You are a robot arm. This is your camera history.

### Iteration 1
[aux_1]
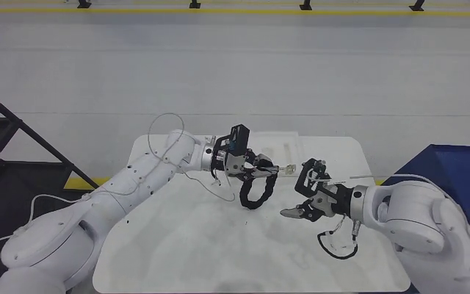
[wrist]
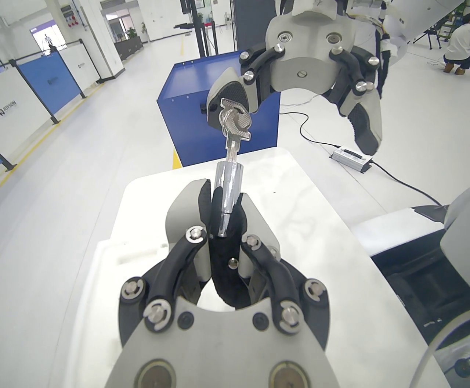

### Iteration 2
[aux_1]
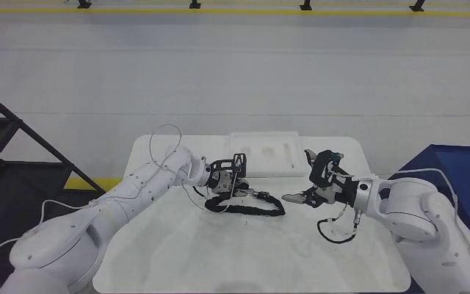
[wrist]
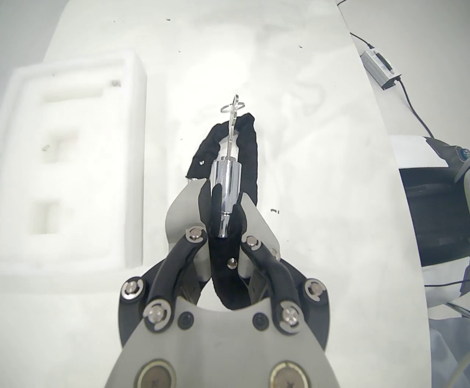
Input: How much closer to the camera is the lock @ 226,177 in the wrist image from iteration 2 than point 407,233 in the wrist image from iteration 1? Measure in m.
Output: 0.493
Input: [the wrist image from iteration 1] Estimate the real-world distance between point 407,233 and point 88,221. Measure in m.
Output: 1.921
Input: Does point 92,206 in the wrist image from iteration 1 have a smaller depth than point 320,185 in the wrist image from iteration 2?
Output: no
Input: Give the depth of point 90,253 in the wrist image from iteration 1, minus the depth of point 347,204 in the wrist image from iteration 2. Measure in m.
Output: 0.915
